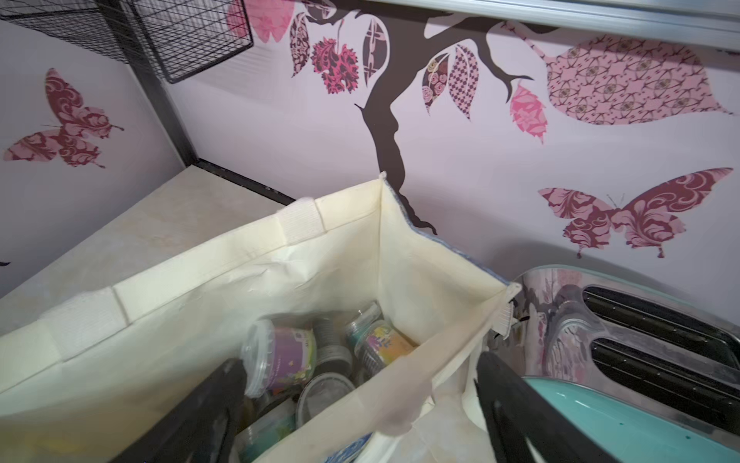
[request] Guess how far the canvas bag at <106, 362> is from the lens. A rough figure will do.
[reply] It's roughly 199 mm from the lens.
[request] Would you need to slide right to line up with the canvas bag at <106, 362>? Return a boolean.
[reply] False
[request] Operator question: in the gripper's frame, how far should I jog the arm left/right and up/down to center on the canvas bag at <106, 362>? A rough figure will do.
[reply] It's 197 mm left and 90 mm down in the gripper's frame.
